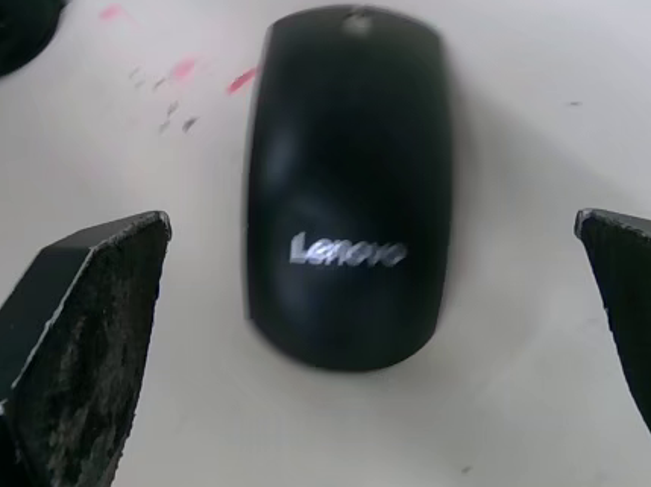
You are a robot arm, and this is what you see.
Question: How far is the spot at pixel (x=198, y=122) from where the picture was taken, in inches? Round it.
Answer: That's 7 inches.

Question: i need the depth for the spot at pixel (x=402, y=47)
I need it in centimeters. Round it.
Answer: It's about 17 centimeters away.

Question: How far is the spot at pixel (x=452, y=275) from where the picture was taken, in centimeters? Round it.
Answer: About 17 centimeters.

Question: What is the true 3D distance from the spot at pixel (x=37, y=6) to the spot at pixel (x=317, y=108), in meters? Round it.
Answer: Close to 0.10 meters.

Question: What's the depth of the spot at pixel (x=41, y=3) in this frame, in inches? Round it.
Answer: Looks like 7 inches.

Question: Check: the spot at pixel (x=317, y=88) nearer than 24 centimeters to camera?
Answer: yes

